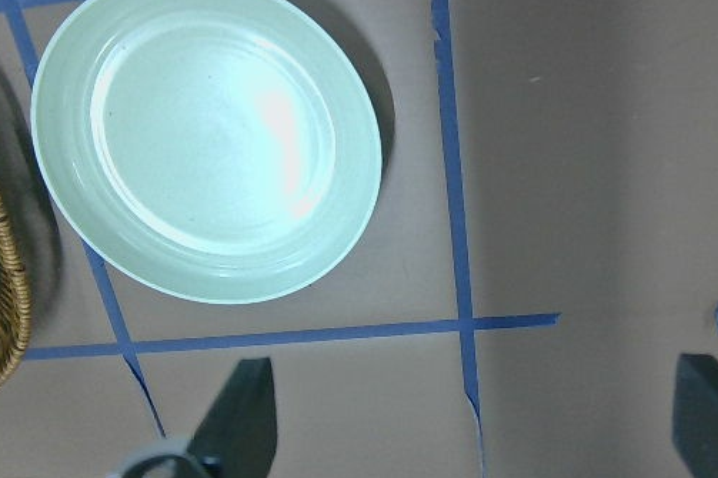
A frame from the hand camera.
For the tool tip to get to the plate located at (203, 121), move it 15 cm left, 4 cm up and 24 cm forward.
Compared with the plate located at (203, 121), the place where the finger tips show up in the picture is lower.
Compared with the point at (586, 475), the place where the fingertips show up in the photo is higher.
